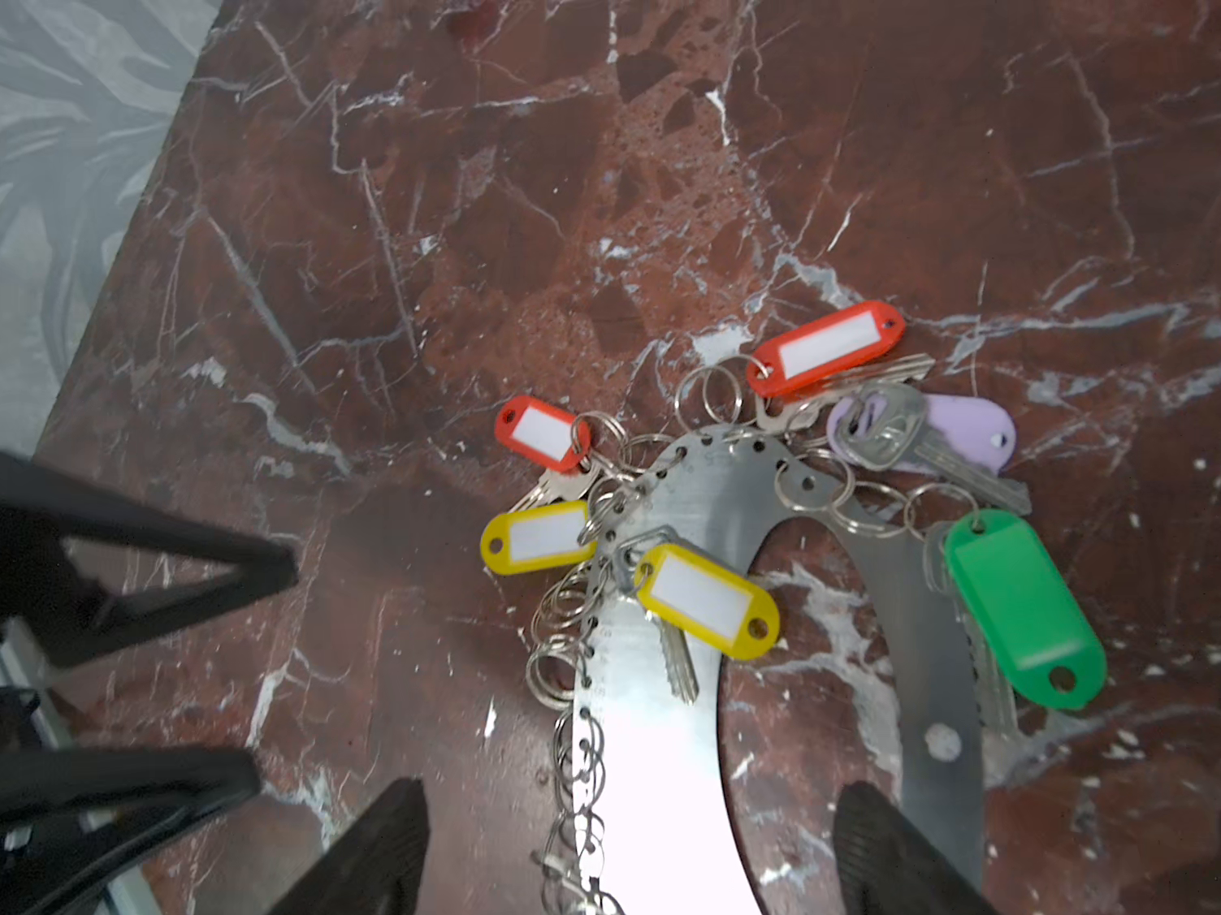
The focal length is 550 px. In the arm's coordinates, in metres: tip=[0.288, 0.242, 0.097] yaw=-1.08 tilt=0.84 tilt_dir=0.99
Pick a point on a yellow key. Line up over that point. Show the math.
Yellow key: at (526, 539)
Where the gripper would land: (750, 731)
Offset right in the picture ≈ -0.078 m
Offset up in the picture ≈ 0.060 m
Picture right, in the arm's axes = (cos(yaw), sin(yaw)) = (cos(-1.08), sin(-1.08)) = (0.471, -0.882)
Picture up, in the arm's axes = (-sin(yaw), cos(yaw)) = (0.882, 0.471)
Move = offset right × picture right + offset up × picture up = -0.078 × (0.471, -0.882) + 0.060 × (0.882, 0.471) = (0.016, 0.097) m
Target = tip + move = (0.288, 0.242) + (0.016, 0.097) = (0.304, 0.339) m
Distance to move = √(0.016² + 0.097²) = 0.098 m
Lined up already (within 0.02 m)? 0.098 ≥ 0.02, so no
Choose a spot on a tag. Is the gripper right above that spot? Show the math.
Tag: at (694, 593)
Where the gripper would land: (750, 731)
Offset right in the picture ≈ -0.013 m
Offset up in the picture ≈ 0.039 m
Picture right, in the arm's axes = (cos(yaw), sin(yaw)) = (cos(-1.08), sin(-1.08)) = (0.471, -0.882)
Picture up, in the arm's axes = (-sin(yaw), cos(yaw)) = (0.882, 0.471)
Move = offset right × picture right + offset up × picture up = -0.013 × (0.471, -0.882) + 0.039 × (0.882, 0.471) = (0.028, 0.030) m
Target = tip + move = (0.288, 0.242) + (0.028, 0.030) = (0.316, 0.272) m
Distance to move = √(0.028² + 0.030²) = 0.041 m
Lined up (within 0.02 m)? 0.041 ≥ 0.02, so no
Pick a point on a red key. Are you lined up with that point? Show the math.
Red key: at (532, 424)
Where the gripper would land: (750, 731)
Offset right in the picture ≈ -0.080 m
Offset up in the picture ≈ 0.105 m
Picture right, in the arm's axes = (cos(yaw), sin(yaw)) = (cos(-1.08), sin(-1.08)) = (0.471, -0.882)
Picture up, in the arm's axes = (-sin(yaw), cos(yaw)) = (0.882, 0.471)
Move = offset right × picture right + offset up × picture up = -0.080 × (0.471, -0.882) + 0.105 × (0.882, 0.471) = (0.055, 0.120) m
Target = tip + move = (0.288, 0.242) + (0.055, 0.120) = (0.343, 0.362) m
Distance to move = √(0.055² + 0.120²) = 0.132 m
Lined up (within 0.02 m)? 0.132 ≥ 0.02, so no
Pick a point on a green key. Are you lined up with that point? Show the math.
Green key: at (1046, 647)
Where the gripper would land: (750, 731)
Offset right in the picture ≈ 0.078 m
Offset up in the picture ≈ 0.024 m
Picture right, in the arm's axes = (cos(yaw), sin(yaw)) = (cos(-1.08), sin(-1.08)) = (0.471, -0.882)
Picture up, in the arm's axes = (-sin(yaw), cos(yaw)) = (0.882, 0.471)
Move = offset right × picture right + offset up × picture up = 0.078 × (0.471, -0.882) + 0.024 × (0.882, 0.471) = (0.058, -0.057) m
Target = tip + move = (0.288, 0.242) + (0.058, -0.057) = (0.346, 0.185) m
Distance to move = √(0.058² + (-0.057)²) = 0.081 m
Lined up (within 0.02 m)? 0.081 ≥ 0.02, so no
